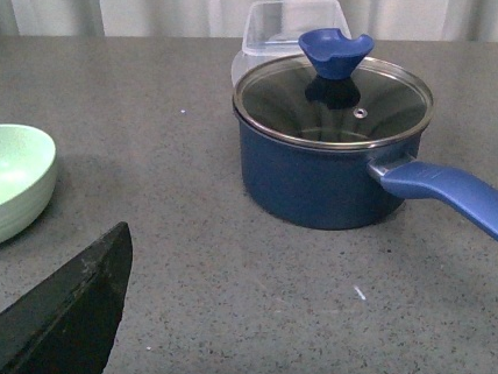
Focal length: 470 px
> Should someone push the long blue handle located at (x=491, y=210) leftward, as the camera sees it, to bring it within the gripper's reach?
Yes.
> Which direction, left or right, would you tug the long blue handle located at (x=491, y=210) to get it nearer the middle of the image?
Left.
